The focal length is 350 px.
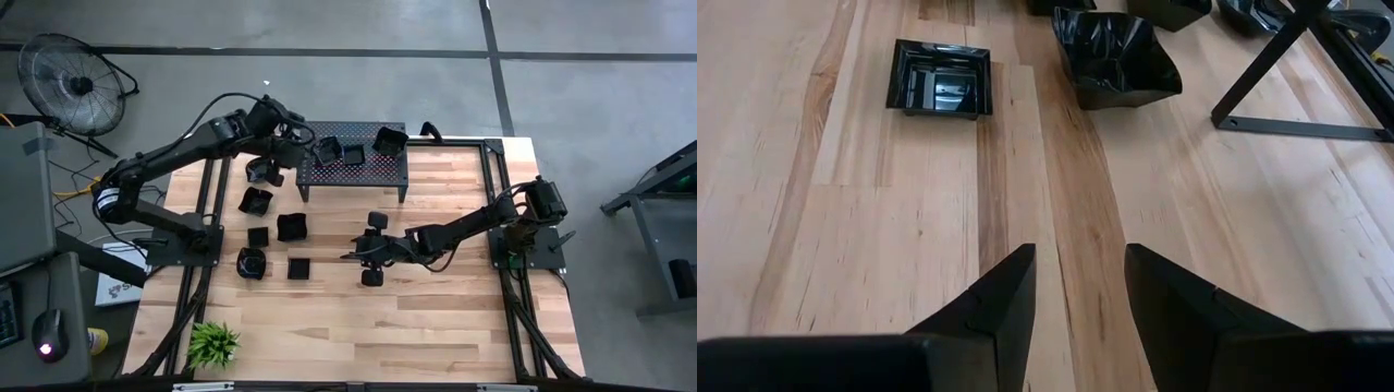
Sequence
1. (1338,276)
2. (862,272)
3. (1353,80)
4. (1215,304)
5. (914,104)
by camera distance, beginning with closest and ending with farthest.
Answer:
(1215,304) < (862,272) < (914,104) < (1338,276) < (1353,80)

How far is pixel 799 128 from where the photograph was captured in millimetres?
202

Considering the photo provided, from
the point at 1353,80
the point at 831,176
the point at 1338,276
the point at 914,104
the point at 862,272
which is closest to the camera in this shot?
the point at 862,272

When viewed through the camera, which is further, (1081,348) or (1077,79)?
(1077,79)

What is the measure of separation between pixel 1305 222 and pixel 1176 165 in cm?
10.5

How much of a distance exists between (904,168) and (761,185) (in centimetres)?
6.9

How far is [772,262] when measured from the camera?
16.4 centimetres

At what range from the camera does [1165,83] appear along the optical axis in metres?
0.26

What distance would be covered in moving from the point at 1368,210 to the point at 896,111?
367 millimetres

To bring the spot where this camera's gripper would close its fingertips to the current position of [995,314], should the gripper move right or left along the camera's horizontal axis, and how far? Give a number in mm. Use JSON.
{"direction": "left", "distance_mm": 21}

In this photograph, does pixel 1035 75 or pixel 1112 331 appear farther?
pixel 1035 75

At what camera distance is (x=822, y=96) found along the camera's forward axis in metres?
0.22

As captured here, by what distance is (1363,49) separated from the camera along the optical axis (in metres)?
0.41

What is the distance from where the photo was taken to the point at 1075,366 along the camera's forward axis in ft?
0.57

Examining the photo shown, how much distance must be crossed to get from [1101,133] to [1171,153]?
5.6 centimetres

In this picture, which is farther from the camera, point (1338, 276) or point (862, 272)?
point (1338, 276)

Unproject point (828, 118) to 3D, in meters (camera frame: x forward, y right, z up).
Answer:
(0.210, -0.133, 0.046)

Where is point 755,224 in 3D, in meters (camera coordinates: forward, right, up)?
(0.170, -0.145, -0.013)

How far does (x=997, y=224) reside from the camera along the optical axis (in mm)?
202

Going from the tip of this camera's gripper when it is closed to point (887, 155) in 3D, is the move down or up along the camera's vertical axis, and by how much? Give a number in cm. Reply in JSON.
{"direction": "up", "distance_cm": 4.2}

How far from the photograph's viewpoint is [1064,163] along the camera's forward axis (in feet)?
0.77

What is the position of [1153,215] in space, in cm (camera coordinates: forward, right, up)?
(23.2, 6.6, -1.2)

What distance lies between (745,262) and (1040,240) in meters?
0.14

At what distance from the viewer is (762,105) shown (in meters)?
0.20

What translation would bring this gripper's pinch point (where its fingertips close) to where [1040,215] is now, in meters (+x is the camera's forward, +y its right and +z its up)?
(0.102, -0.018, 0.007)

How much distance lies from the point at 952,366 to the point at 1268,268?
24.7cm

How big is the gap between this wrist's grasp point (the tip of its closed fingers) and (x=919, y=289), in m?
0.10
